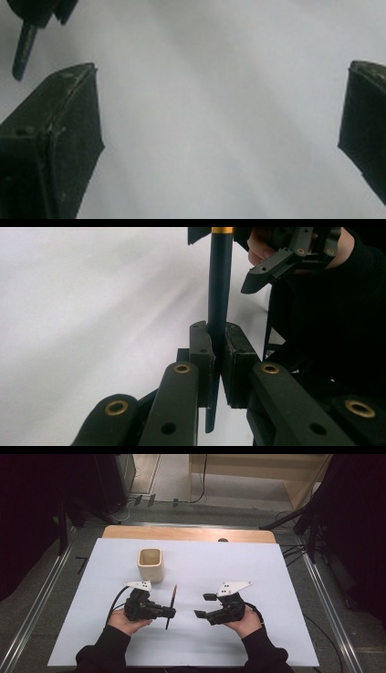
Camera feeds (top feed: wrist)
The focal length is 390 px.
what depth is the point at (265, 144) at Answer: 7.8 in
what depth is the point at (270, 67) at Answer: 8.8 in
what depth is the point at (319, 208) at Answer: 6.9 in
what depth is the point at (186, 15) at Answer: 10.3 in
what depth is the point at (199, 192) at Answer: 7.5 in
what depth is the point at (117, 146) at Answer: 8.5 in
